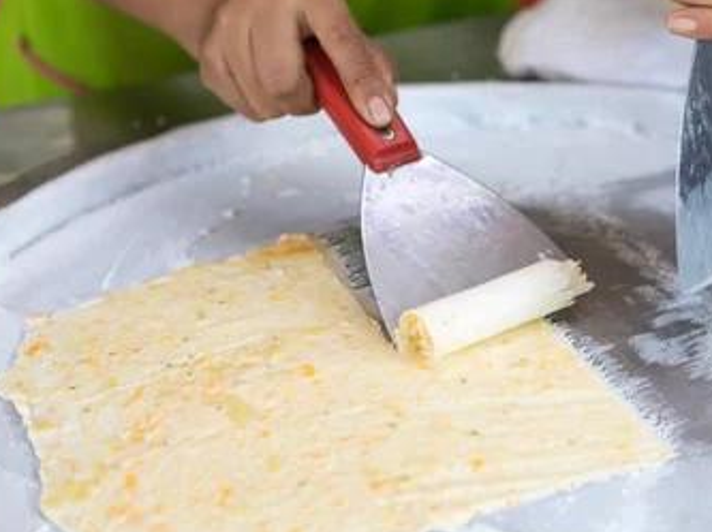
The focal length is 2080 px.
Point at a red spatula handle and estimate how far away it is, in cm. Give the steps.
Position in the image: (353, 124)
Edges: (304, 45), (400, 165)
Apparent size = sqrt((400 - 304)**2 + (165 - 45)**2) = 154 px
True size ~ 7.9 cm
Depth = focal length * true size / apparent size = 2080 * 7.9 / 154 = 106.7 cm
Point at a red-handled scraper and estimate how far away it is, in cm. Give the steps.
Position in the image: (422, 212)
Edges: (306, 45), (482, 283)
Apparent size = sqrt((482 - 306)**2 + (283 - 45)**2) = 296 px
True size ~ 15.2 cm
Depth = focal length * true size / apparent size = 2080 * 15.2 / 296 = 106.8 cm
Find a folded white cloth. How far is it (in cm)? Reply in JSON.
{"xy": [657, 58], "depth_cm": 125.0}
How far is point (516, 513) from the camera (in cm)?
93.1
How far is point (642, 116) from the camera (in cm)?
124.0
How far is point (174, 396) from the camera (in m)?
1.00
